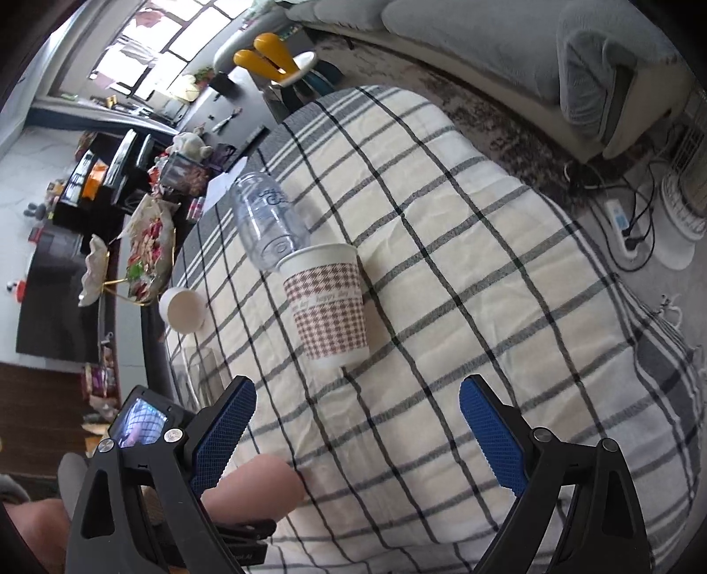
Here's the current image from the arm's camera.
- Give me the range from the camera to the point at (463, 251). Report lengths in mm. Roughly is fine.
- around 212 millimeters
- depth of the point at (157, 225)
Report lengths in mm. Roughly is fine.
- around 569 millimeters
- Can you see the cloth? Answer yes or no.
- yes
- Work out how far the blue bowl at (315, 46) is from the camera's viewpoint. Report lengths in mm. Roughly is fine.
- not in this picture
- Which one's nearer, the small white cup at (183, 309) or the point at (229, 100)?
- the small white cup at (183, 309)
